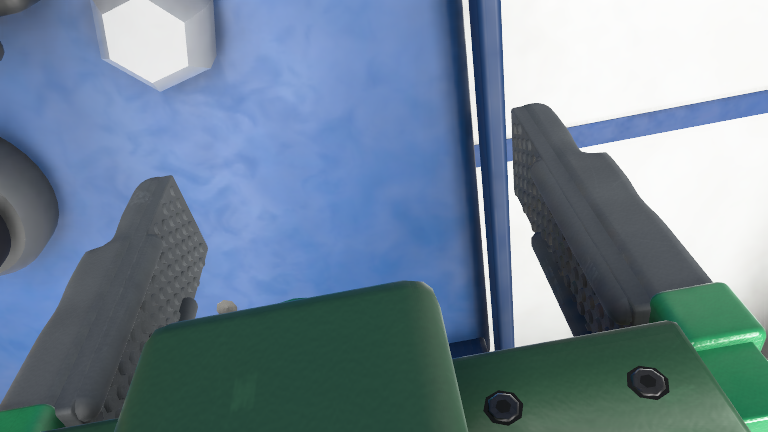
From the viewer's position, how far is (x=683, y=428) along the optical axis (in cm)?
6.1

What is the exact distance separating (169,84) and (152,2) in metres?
0.054

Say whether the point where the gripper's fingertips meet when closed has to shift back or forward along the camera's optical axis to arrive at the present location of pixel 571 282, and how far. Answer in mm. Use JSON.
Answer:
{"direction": "back", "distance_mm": 39}

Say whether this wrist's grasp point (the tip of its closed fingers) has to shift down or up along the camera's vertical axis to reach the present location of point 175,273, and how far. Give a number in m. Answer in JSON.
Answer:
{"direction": "down", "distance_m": 0.025}

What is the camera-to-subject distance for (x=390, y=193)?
0.441 metres

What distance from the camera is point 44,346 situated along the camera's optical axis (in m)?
0.104

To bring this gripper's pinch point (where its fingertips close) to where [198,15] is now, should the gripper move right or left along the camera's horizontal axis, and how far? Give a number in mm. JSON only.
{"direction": "left", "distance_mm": 100}

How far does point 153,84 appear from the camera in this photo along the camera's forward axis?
0.337 meters

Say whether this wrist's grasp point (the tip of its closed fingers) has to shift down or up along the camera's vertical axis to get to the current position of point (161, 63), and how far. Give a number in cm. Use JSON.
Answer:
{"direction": "up", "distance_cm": 8.2}

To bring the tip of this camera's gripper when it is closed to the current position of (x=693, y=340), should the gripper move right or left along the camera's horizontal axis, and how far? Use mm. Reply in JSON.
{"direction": "right", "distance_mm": 55}

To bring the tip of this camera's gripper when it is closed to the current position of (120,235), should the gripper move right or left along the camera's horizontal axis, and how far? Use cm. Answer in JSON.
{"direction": "left", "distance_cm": 5.3}

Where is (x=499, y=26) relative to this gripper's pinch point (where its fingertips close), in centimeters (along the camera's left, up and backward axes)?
(-8.1, 10.6, -17.4)

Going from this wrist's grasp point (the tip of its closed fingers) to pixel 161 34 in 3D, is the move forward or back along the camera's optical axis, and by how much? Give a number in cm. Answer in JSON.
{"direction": "forward", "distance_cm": 16.0}

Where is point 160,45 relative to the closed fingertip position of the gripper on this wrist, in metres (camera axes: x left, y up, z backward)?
(0.122, 0.091, -0.163)

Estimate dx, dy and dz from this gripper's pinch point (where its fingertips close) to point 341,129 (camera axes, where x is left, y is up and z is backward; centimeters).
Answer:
(2.2, 5.4, -24.5)

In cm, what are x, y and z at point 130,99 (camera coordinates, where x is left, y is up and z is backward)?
(17.6, 8.1, -37.7)

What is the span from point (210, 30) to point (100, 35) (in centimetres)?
6.3

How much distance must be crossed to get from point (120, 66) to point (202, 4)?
0.064 m

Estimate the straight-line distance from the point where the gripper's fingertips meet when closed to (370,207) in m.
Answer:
0.290

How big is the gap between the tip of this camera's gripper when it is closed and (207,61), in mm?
227
